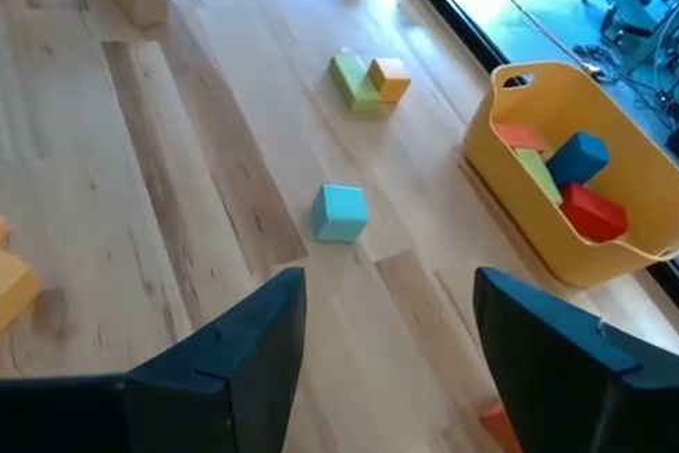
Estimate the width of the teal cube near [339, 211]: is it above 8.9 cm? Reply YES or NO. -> NO.
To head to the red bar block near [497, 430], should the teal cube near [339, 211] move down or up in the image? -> Down.
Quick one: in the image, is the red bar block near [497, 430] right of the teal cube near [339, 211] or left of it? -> Right.
